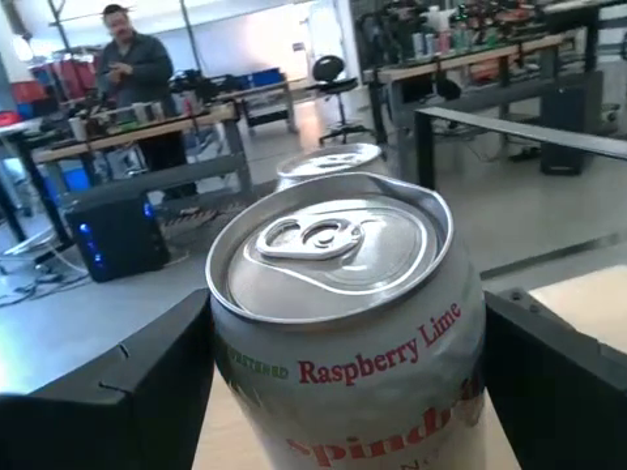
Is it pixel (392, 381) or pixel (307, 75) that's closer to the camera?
Pixel (392, 381) is the nearer one.
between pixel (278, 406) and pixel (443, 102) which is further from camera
Pixel (443, 102) is further.
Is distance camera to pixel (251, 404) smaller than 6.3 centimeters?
nope
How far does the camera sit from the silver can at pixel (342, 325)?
7.6 centimeters, roughly.
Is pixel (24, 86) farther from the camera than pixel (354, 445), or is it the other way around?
Pixel (24, 86) is farther.
